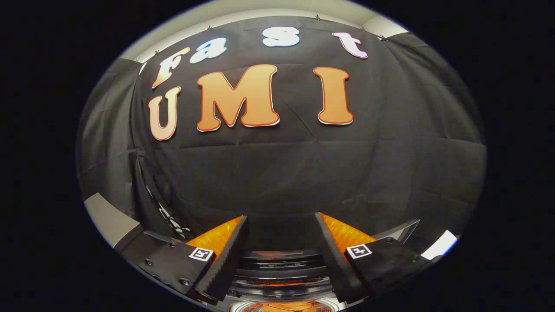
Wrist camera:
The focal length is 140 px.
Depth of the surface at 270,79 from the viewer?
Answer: About 52.0 cm.
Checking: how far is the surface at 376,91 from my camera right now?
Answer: About 51.0 cm.
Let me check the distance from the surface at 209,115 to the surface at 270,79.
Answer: About 33.3 cm.
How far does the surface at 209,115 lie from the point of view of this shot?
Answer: About 56.8 cm.
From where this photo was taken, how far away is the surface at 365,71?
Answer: About 49.0 cm.
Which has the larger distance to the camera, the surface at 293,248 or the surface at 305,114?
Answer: The surface at 293,248.
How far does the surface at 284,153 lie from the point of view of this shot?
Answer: About 60.2 cm.
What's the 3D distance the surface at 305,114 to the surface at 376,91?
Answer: About 42.3 cm.
